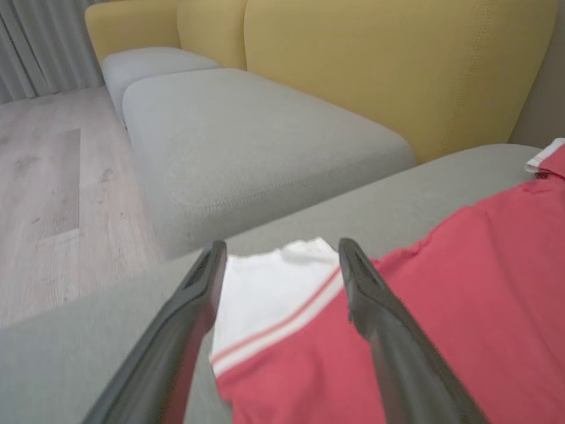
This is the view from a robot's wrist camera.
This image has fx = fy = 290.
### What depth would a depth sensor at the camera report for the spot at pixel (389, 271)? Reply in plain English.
Close to 0.266 m.

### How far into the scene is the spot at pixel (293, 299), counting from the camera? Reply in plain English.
Roughly 0.246 m from the viewpoint.

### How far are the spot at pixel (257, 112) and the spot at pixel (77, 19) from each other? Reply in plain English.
Roughly 2.961 m in a straight line.

